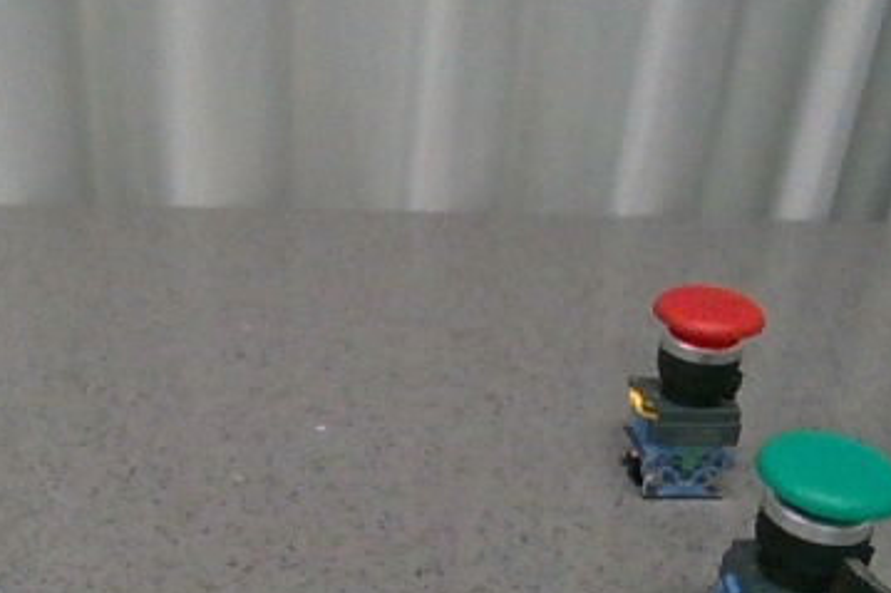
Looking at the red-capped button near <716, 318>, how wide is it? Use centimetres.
~3.6 cm
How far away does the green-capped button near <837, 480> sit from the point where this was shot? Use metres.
~0.261 m
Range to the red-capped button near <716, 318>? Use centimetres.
~34.6 cm
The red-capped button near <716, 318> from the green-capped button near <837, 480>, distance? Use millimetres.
~99 mm
